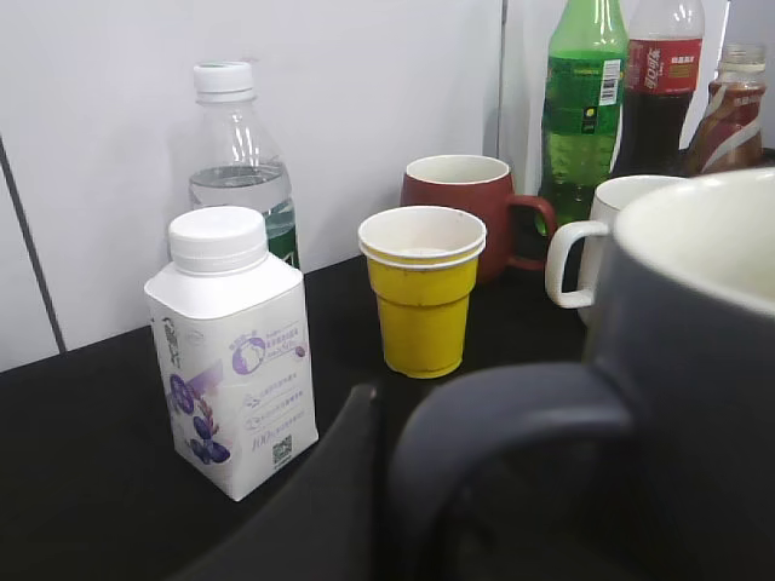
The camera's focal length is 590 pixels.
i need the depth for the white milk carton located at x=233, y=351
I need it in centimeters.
about 24.1 cm
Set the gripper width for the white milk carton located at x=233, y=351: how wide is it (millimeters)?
about 66 mm
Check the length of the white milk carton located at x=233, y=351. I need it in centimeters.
about 12.5 cm
